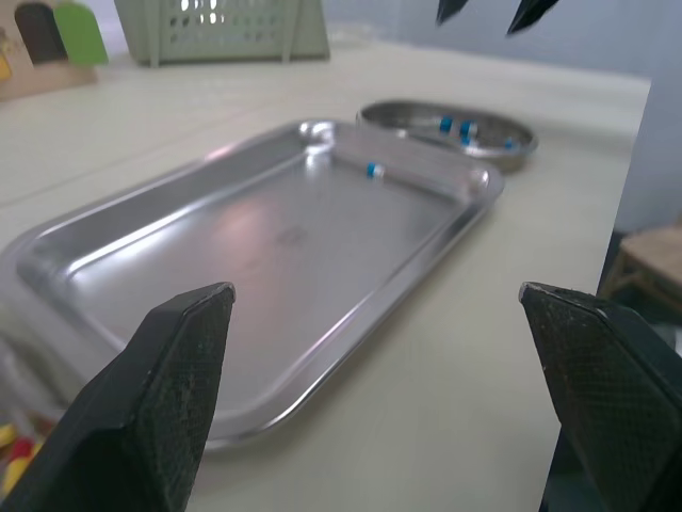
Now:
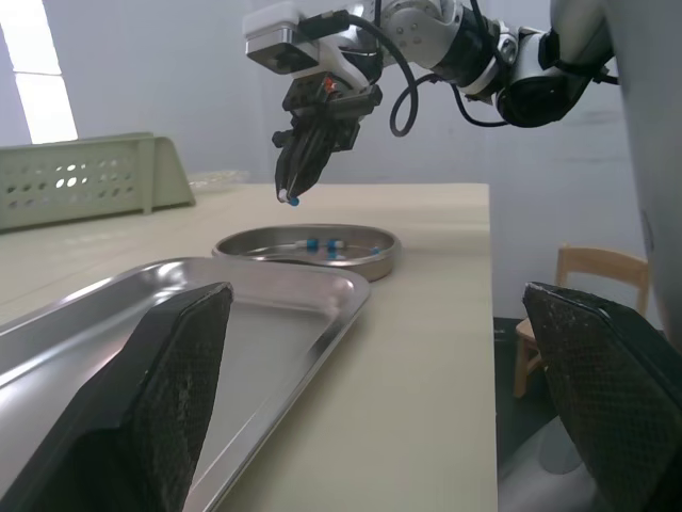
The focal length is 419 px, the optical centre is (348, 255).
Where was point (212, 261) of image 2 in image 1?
[356, 127]
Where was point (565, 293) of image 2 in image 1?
on the gripper
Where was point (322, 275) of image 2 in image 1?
[460, 161]
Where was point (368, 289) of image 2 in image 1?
[501, 183]
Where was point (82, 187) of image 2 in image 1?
[231, 26]
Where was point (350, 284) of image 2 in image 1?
[485, 175]
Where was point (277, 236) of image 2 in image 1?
[414, 109]
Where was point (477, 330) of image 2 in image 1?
[597, 242]
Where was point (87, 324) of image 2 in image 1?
[255, 168]
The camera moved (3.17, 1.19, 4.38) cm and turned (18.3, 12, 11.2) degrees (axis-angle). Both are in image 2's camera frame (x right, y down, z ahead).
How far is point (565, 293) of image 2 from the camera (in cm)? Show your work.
In image 1: it moves with the camera, so can't triangulate
Depth ≈ 8.7 cm
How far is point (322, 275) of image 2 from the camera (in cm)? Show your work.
In image 1: (460, 161)
Lens distortion: small
Corrected for the turn = (460, 161) rotated by (-18.3, -12, -11.2) degrees = (362, 286)
Disparity in x = 362 − 322 = 40 px
Pixels from centre = 362 − 348 = 14 px
Depth = (focal length × move right − pixels from centre × move ahead) / disparity = (419 × 3.17 − 14 × 4.38) / 40 = (1328.23 − 61.32) / 40 = 1266.91 / 40 = 31.7 cm
